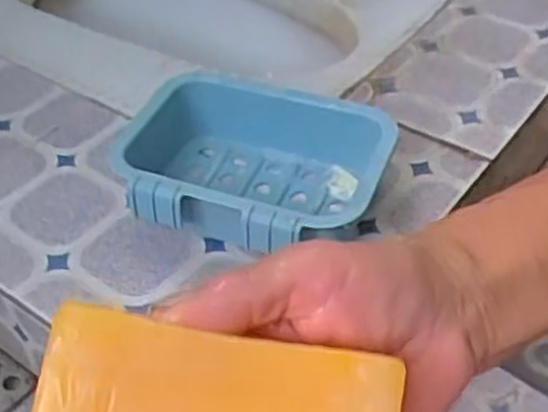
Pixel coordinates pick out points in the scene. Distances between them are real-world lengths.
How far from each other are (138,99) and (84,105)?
46 mm

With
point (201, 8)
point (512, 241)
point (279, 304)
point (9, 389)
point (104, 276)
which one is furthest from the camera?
point (201, 8)

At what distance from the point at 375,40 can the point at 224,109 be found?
210 millimetres

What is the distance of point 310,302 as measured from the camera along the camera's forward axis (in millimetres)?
267

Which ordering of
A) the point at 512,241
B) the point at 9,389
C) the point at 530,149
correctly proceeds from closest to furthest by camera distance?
1. the point at 512,241
2. the point at 9,389
3. the point at 530,149

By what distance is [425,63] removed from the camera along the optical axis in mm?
675

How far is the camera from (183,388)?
24.4 cm

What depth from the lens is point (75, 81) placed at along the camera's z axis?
67.9cm

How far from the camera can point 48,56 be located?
28.02 inches

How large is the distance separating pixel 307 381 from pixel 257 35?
0.658 m

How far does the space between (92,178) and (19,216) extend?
6.1cm

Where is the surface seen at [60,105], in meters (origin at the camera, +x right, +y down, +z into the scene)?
(-0.182, -0.086, 0.652)

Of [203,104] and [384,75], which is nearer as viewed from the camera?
[203,104]

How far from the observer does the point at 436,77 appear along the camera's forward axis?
66.1 centimetres

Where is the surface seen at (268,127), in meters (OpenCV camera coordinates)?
(-0.004, -0.059, 0.576)

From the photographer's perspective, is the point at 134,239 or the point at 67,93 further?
the point at 67,93

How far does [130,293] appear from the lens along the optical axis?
49.0 centimetres

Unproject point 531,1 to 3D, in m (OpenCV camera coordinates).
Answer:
(0.246, -0.195, 0.742)

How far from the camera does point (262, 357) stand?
250mm

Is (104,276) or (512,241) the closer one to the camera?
(512,241)

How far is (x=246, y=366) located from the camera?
24.8 centimetres

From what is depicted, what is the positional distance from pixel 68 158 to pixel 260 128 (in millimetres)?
151

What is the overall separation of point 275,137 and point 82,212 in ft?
0.498
